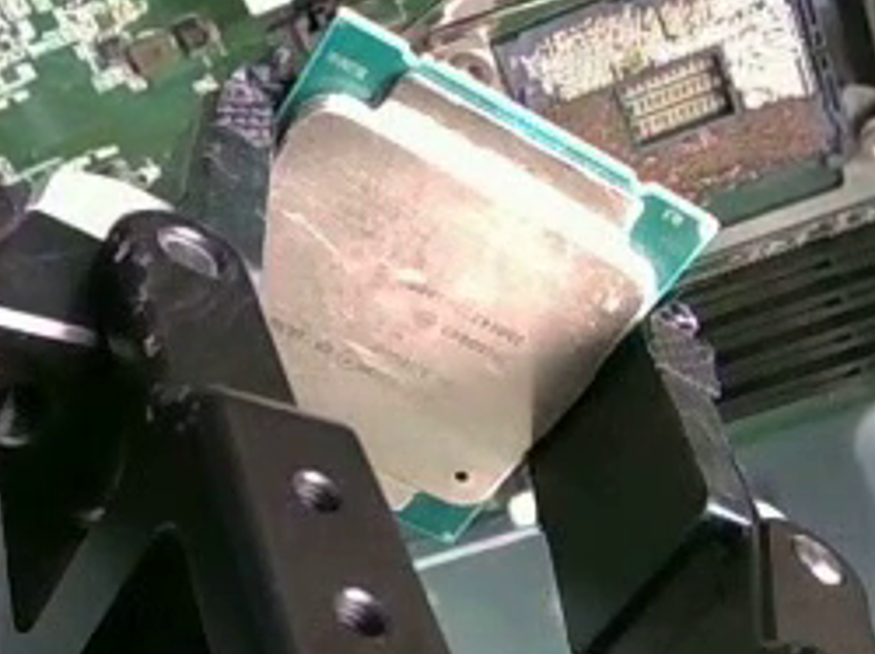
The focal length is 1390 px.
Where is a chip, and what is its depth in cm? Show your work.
Position in the image: (470, 267)
Edge pixels: (277, 119), (583, 390)
Size in pixels = √((583 - 277)² + (390 - 119)²) = 409 px
Physical size ≈ 4.5 cm
Distance from the camera = focal length · physical size / size in pixels = 1390 · 4.5 / 409 = 15.3 cm
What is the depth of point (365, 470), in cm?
9.4
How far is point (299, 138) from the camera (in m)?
0.139
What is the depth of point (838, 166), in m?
0.280
